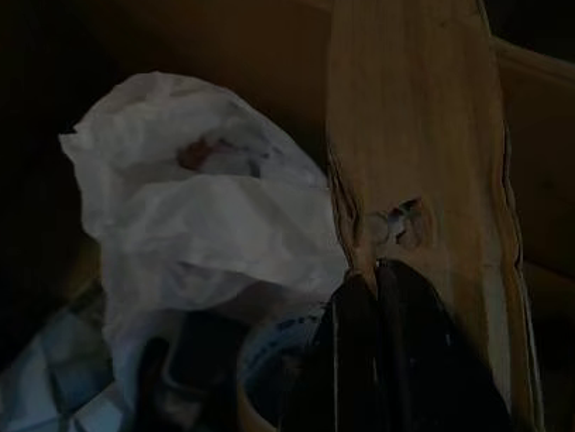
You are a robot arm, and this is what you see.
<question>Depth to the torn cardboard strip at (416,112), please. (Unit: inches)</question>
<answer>4.9</answer>
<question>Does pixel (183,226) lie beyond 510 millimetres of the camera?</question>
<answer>No</answer>
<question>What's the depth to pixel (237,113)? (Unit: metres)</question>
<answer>0.308</answer>
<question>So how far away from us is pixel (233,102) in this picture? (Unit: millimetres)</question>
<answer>313</answer>
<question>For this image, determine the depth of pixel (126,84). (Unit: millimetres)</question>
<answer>301</answer>
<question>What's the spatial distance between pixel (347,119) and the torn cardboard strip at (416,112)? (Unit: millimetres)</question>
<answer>15</answer>
